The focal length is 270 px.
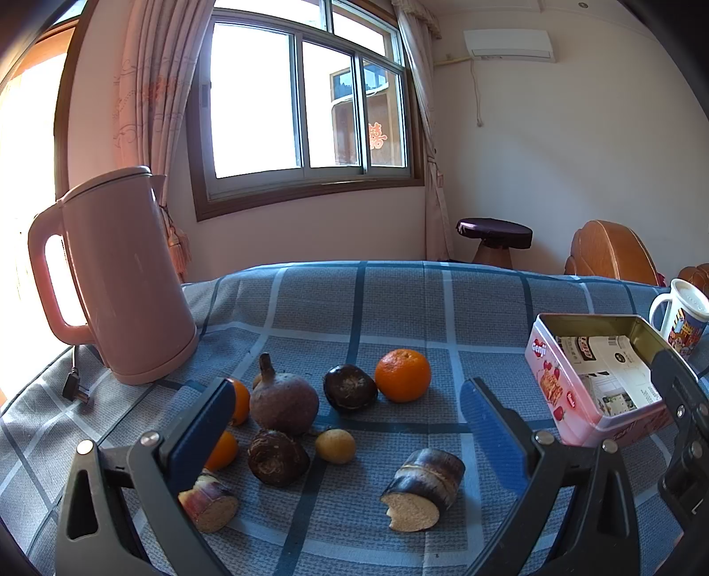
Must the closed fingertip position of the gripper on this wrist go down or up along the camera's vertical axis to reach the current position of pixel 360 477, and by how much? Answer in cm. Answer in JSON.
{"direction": "down", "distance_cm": 8.1}

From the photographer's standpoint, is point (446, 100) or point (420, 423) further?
point (446, 100)

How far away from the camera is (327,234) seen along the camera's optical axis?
1.46 metres

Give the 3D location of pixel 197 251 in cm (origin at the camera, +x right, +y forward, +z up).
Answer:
(-58.5, 93.7, 20.5)

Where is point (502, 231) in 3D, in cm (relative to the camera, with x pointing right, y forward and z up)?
(107.8, 160.5, 49.8)

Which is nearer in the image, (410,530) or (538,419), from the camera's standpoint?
(410,530)

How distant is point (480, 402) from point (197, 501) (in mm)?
155

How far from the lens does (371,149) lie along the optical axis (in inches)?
67.02

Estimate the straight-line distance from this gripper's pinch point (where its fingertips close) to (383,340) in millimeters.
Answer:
153

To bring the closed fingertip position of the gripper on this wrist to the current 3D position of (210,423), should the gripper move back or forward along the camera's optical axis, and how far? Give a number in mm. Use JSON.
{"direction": "back", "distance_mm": 49}

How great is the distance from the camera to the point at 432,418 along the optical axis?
19.3 cm

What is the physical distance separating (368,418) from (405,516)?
0.309 ft

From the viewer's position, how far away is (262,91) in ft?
3.25

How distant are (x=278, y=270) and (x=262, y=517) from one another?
0.964ft

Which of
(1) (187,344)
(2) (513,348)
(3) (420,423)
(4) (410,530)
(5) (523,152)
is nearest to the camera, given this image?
(4) (410,530)

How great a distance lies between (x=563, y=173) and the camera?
1500 millimetres

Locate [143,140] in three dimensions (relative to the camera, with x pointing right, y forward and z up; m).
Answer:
(-0.646, 0.563, 0.518)

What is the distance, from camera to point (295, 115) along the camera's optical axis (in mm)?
1154

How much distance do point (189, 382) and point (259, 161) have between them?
3.941 feet

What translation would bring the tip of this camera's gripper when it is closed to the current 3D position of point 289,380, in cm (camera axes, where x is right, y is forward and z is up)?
(-4.0, 5.0, -1.9)

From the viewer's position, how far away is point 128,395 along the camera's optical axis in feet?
0.70

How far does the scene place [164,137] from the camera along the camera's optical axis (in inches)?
23.60

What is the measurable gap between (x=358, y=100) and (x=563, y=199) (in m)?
1.80

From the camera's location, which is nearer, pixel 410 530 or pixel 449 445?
pixel 410 530

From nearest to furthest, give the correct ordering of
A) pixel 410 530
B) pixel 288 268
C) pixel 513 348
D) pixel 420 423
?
pixel 410 530 < pixel 420 423 < pixel 513 348 < pixel 288 268

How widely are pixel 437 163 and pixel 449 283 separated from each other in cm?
222.7

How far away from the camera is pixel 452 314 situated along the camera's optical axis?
28.9cm
